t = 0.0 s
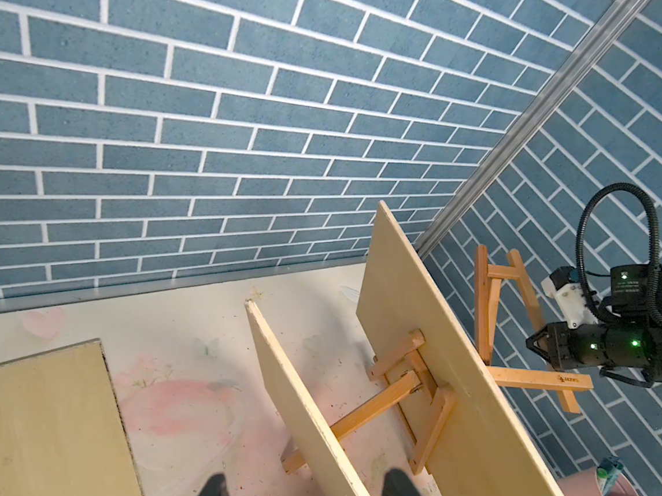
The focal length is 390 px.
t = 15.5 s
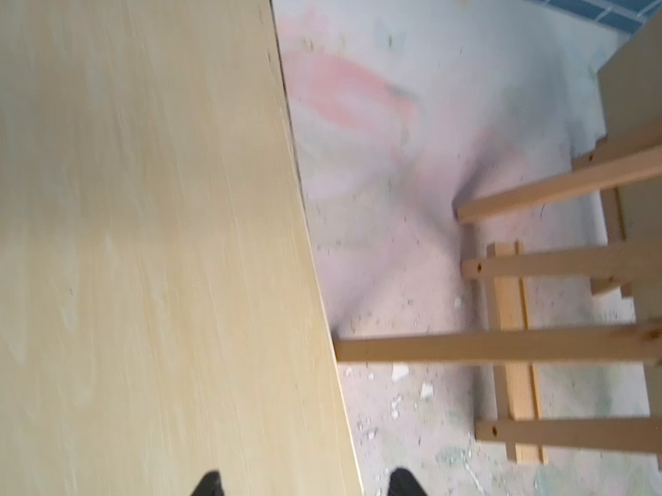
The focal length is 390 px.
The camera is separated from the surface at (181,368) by 11 inches.
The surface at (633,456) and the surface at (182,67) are 26 inches apart.
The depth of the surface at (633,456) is 20 inches.
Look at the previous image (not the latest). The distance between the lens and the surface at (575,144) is 30 inches.
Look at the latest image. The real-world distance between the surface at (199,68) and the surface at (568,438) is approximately 16 inches.
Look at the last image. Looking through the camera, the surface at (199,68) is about 13 inches away.
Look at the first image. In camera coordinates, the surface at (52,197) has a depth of 18 inches.
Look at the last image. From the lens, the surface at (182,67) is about 13 inches away.
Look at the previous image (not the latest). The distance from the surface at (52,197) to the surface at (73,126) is 4 inches.
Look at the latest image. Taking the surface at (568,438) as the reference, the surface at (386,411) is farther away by 3 inches.
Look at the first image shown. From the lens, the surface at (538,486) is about 13 inches away.
